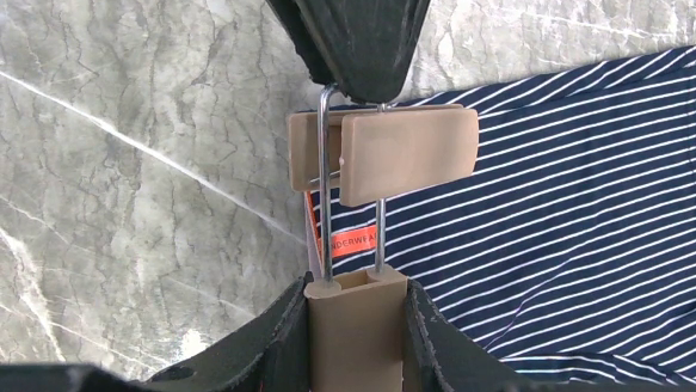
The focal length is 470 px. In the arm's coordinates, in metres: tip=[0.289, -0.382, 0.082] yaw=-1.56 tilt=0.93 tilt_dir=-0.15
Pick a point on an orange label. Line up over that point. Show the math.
Orange label: at (349, 243)
Spot straight below the gripper: (361, 290)
Offset right in the image ≈ 0.004 m
Offset up in the image ≈ 0.016 m
Image right, in the arm's axes = (cos(yaw), sin(yaw)) = (cos(-1.56), sin(-1.56)) = (0.011, -1.000)
Image up, in the arm's axes = (-sin(yaw), cos(yaw)) = (1.000, 0.011)
Move = offset right · image right + offset up · image up = 0.004 · (0.011, -1.000) + 0.016 · (1.000, 0.011) = (0.016, -0.004) m
Goal = tip + move = (0.289, -0.382) + (0.016, -0.004) = (0.305, -0.386) m
Distance to move = √(0.016² + (-0.004)²) = 0.016 m
Lined up before moving (within 0.02 m)? 0.016 < 0.02, so yes
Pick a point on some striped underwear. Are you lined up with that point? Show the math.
Striped underwear: at (585, 256)
Spot straight below the gripper: (361, 290)
Offset right in the image ≈ 0.130 m
Offset up in the image ≈ 0.012 m
Image right, in the arm's axes = (cos(yaw), sin(yaw)) = (cos(-1.56), sin(-1.56)) = (0.011, -1.000)
Image up, in the arm's axes = (-sin(yaw), cos(yaw)) = (1.000, 0.011)
Move = offset right · image right + offset up · image up = 0.130 · (0.011, -1.000) + 0.012 · (1.000, 0.011) = (0.013, -0.130) m
Goal = tip + move = (0.289, -0.382) + (0.013, -0.130) = (0.302, -0.512) m
Distance to move = √(0.013² + (-0.130)²) = 0.131 m
Lined up (within 0.02 m)? 0.131 ≥ 0.02, so no
